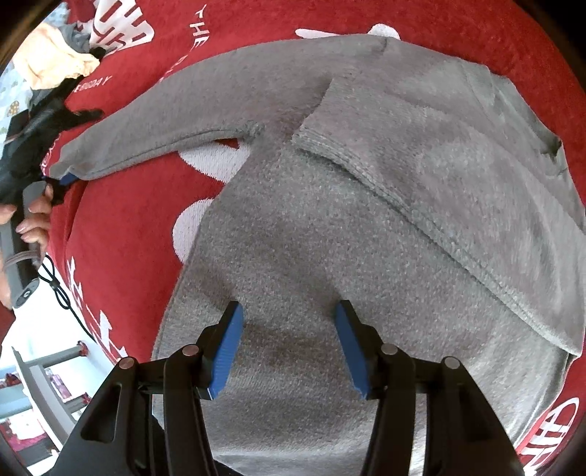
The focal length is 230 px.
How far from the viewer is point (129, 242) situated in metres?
0.160

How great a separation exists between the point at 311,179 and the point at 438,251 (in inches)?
3.69

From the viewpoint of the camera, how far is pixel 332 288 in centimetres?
12.8

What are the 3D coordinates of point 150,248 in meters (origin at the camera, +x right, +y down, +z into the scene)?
(-0.112, -0.003, 0.156)

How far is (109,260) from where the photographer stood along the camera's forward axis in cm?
16.6

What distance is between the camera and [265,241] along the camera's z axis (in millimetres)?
136

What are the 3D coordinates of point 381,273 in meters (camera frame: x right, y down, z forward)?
(0.054, 0.012, 0.125)

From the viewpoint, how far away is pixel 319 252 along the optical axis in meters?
0.130

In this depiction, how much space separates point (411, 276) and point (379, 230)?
35mm

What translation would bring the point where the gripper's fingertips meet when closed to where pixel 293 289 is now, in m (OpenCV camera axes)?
(0.001, -0.015, 0.002)

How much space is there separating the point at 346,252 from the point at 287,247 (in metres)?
0.035

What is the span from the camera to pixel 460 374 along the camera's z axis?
0.204ft

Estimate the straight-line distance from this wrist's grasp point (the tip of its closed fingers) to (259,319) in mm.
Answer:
20

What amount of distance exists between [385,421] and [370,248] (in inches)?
3.77

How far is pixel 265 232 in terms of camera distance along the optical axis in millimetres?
137

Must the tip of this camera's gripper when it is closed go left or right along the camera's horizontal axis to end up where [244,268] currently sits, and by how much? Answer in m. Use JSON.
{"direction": "left", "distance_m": 0.029}

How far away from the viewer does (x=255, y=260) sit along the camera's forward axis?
0.136 metres

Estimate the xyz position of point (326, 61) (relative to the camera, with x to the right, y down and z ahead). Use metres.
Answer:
(0.033, -0.173, 0.146)

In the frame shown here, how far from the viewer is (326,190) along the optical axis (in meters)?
0.133

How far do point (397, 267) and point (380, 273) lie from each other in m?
0.011

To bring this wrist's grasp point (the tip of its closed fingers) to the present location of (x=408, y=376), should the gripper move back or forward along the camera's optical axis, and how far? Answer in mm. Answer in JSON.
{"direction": "back", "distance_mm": 61}

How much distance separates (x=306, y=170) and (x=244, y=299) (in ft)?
0.291
